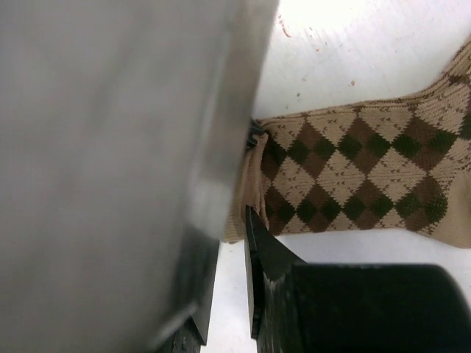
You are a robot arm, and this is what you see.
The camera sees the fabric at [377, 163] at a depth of 16.5cm.
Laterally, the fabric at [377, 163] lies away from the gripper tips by 8.3cm to the right.
